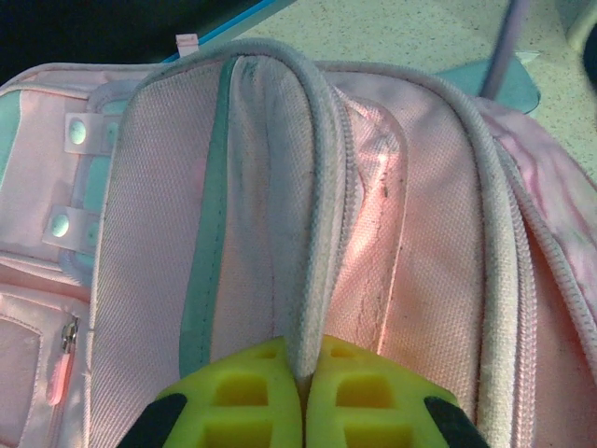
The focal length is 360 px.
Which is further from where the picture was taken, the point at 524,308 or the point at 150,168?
the point at 150,168

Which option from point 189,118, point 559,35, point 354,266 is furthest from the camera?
point 559,35

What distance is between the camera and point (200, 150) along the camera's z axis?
0.388 ft

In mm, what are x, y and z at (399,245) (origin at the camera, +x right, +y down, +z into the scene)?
(27, 6, 96)

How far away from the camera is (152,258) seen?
4.89 inches

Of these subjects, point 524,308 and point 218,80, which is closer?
point 524,308

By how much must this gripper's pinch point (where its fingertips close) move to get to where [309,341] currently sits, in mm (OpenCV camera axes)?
(1, -10, -19)

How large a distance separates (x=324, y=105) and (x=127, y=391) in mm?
110

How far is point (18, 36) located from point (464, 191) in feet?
1.430

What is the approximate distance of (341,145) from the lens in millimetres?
82

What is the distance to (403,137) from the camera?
100 millimetres

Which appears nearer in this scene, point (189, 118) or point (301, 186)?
point (301, 186)

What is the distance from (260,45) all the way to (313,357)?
0.080 m

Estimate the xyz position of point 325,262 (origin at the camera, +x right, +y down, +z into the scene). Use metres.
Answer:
(0.006, 0.008, 0.077)

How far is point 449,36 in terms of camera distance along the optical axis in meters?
0.444

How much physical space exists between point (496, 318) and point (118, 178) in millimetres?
124

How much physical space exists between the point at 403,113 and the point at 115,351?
0.395 feet

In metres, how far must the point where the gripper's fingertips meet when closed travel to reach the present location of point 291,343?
0.020

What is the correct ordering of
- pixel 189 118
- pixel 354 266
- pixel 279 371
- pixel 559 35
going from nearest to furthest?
pixel 279 371 → pixel 354 266 → pixel 189 118 → pixel 559 35

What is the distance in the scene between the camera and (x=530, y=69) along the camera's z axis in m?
0.423

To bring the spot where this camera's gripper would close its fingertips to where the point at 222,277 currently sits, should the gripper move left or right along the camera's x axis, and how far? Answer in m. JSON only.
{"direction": "left", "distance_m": 0.023}

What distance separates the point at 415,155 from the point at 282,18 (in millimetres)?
443

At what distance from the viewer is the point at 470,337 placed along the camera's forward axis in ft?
0.278

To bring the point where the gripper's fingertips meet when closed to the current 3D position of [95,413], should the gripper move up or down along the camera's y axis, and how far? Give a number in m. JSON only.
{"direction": "down", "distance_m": 0.028}

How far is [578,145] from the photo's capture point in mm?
385

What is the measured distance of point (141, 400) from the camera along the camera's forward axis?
4.67 inches

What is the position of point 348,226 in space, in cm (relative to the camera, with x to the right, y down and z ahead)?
(1.1, 0.1, 8.2)
